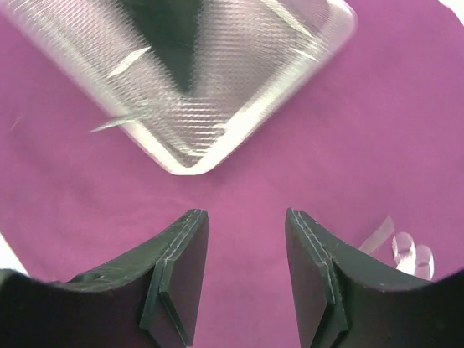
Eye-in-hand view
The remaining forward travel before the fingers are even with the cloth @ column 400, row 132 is 21.4 cm.
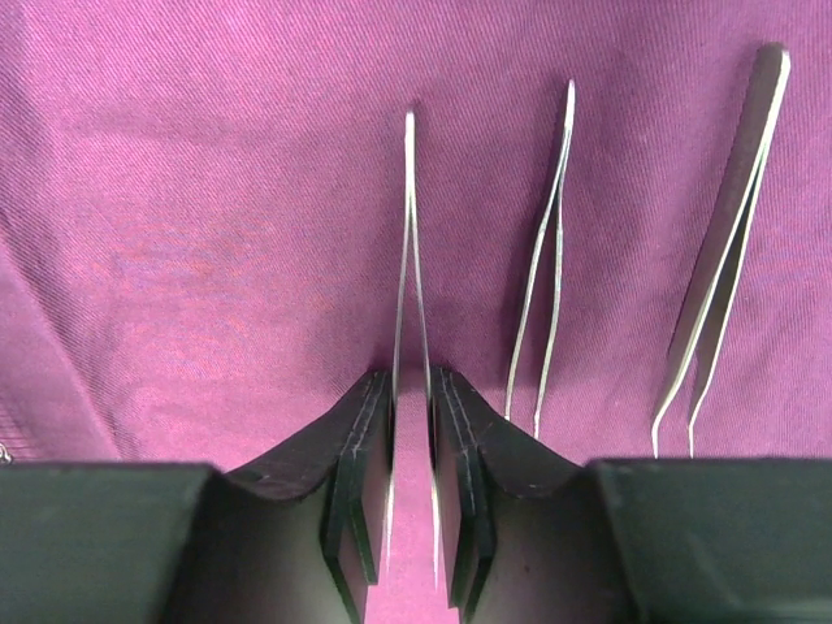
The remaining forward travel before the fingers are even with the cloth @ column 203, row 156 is 1.1 cm.
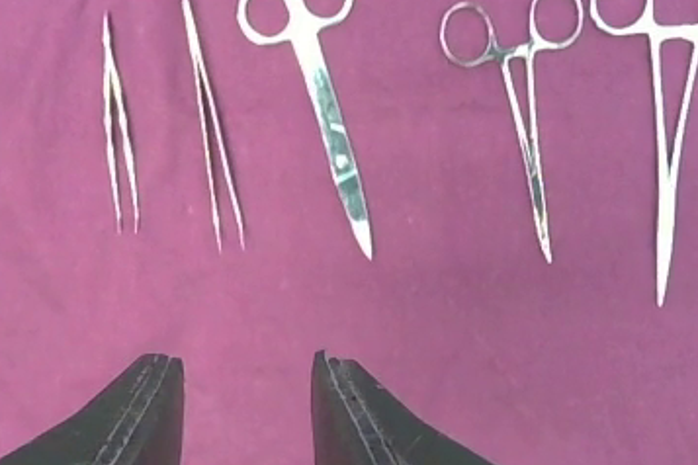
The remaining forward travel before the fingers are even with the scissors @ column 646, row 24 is 22.2 cm.
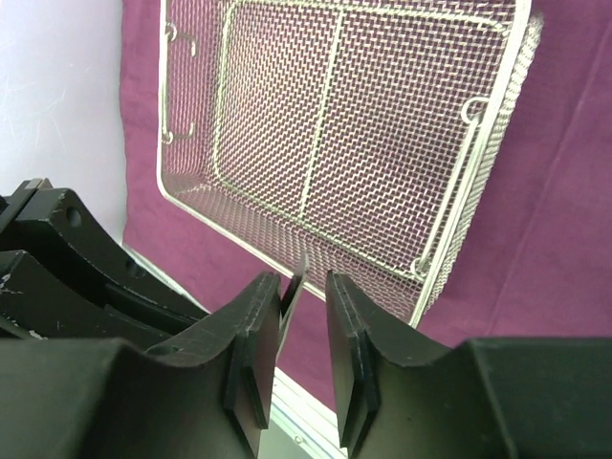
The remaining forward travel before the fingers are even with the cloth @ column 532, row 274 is 6.8 cm.
